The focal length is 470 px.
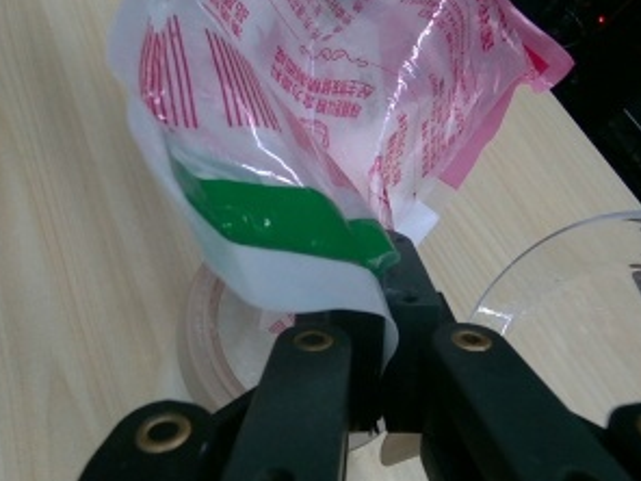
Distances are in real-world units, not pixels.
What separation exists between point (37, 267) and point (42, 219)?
0.086 feet

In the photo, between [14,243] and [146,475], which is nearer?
[146,475]

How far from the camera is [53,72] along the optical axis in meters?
0.275

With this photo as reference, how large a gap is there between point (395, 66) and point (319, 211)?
8.0cm

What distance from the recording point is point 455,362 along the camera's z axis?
0.222 ft

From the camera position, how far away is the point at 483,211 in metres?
0.370

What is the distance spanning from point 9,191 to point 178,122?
190 millimetres

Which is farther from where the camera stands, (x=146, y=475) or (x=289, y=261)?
(x=289, y=261)

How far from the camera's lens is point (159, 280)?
23.7cm

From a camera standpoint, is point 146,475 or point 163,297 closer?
point 146,475

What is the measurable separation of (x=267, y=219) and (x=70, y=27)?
0.291 meters

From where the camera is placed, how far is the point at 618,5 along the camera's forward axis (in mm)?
1707

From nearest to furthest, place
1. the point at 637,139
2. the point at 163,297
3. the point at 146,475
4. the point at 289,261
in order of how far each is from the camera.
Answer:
the point at 146,475
the point at 289,261
the point at 163,297
the point at 637,139

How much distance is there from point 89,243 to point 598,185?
460 mm

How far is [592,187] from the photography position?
18.08 inches

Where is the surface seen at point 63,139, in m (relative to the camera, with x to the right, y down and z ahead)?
(-0.140, -0.055, 0.256)

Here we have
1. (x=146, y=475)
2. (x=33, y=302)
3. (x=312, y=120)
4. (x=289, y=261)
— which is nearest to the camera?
(x=146, y=475)

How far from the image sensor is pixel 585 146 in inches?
19.62

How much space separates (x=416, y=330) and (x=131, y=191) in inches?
8.40

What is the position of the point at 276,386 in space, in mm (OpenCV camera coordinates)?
(-6, 20, 64)

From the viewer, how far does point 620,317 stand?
37.2 centimetres

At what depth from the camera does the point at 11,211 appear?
225 mm

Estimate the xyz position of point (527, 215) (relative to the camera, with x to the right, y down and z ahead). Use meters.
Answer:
(0.173, -0.021, 0.392)
